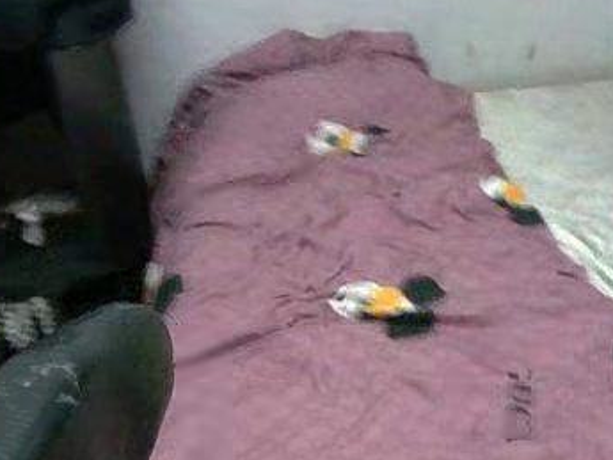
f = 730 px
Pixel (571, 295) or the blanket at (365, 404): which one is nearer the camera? The blanket at (365, 404)
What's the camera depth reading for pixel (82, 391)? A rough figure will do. 7 centimeters
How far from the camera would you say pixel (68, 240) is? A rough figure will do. 111 centimeters
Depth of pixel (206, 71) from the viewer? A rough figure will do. 132 centimeters
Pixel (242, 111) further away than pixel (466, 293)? Yes
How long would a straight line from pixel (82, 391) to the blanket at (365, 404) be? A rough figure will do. 58 centimeters
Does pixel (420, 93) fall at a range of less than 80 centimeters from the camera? No
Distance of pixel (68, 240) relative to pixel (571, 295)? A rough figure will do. 74 centimeters
